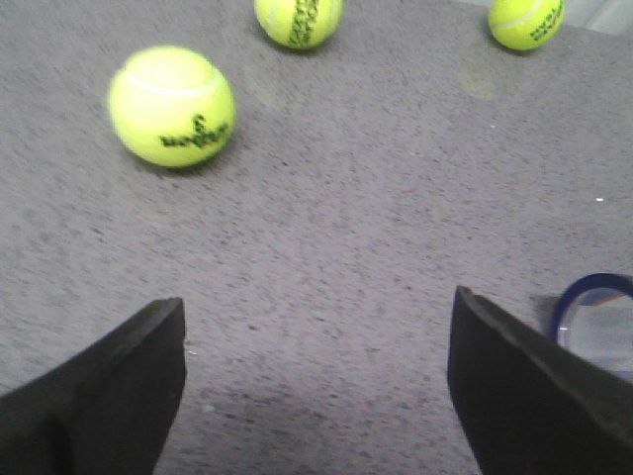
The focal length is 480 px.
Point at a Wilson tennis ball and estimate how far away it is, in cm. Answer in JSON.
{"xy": [170, 101], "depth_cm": 25.4}
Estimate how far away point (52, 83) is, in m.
0.319
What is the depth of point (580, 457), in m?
0.066
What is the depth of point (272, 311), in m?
0.260
